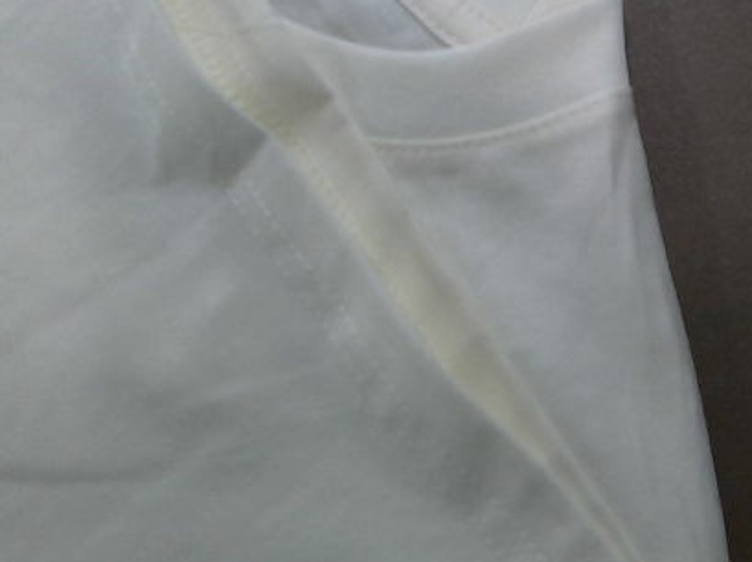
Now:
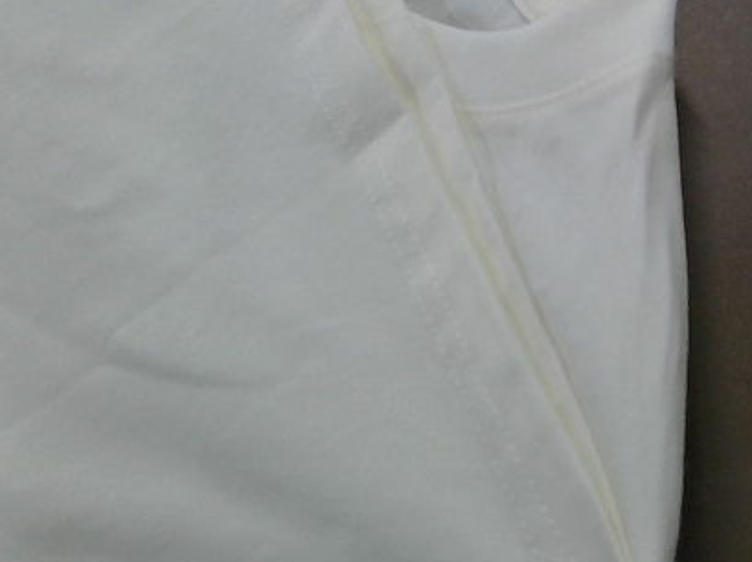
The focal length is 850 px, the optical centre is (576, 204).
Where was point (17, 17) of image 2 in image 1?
out of view
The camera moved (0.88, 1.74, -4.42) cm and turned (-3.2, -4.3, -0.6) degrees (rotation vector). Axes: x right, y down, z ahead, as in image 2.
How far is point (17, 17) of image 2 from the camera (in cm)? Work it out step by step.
In image 1: out of view, so can't triangulate
Depth by eye: about 25.6 cm
